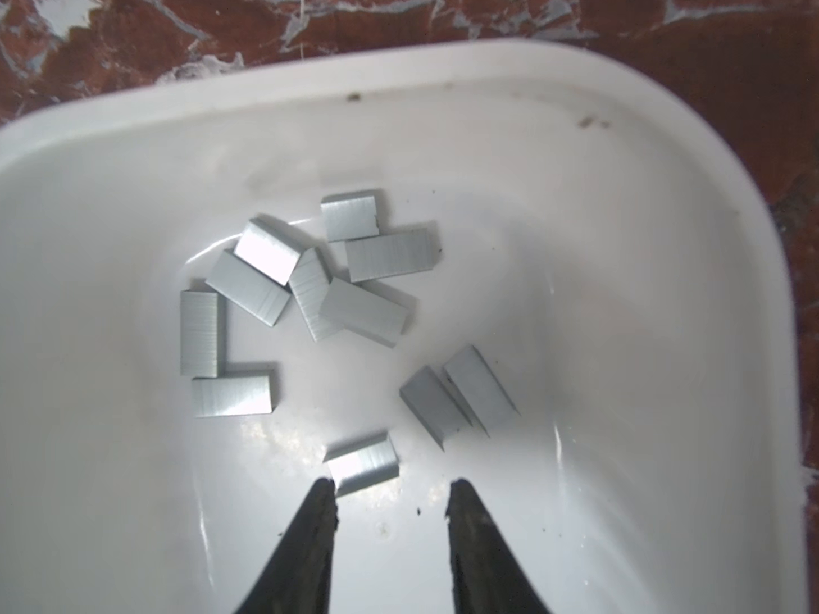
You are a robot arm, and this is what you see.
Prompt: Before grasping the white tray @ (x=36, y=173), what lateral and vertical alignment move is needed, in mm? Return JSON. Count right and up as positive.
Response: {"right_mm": -63, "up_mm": 73}

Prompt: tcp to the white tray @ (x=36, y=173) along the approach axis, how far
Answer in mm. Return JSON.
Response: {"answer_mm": 9}

